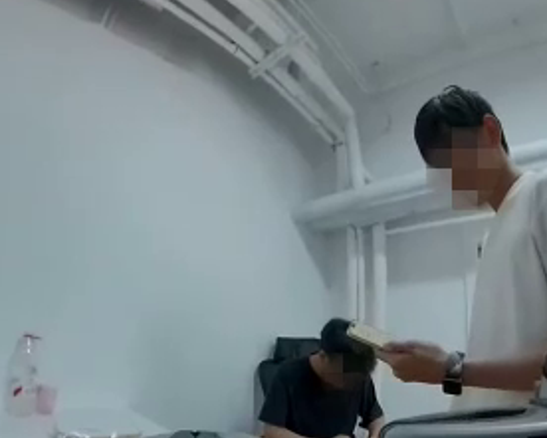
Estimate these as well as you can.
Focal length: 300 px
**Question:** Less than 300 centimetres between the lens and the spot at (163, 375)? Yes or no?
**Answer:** Yes.

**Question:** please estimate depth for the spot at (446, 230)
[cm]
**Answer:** 222.3 centimetres.

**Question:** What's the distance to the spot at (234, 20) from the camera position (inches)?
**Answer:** 69.4 inches.

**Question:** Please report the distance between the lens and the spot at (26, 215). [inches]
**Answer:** 35.1 inches.

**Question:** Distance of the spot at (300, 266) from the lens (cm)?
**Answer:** 236.0 centimetres.

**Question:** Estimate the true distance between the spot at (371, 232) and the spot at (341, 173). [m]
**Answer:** 0.548 metres.

